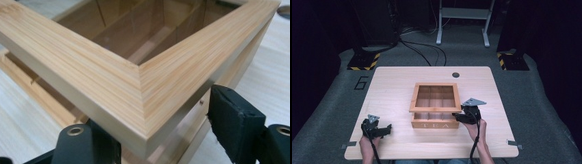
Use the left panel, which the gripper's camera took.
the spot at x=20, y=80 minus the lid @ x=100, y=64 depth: 10 cm
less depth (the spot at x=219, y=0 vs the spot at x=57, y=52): The spot at x=57, y=52
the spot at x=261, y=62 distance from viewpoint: 25 cm
